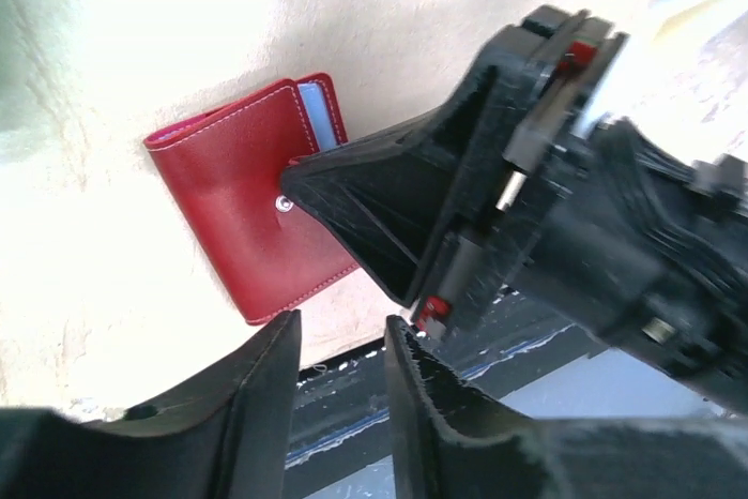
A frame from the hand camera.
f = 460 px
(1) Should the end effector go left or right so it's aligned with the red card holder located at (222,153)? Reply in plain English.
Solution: Confirmed: left.
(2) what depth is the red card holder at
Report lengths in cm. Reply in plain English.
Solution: Estimated at 19 cm.
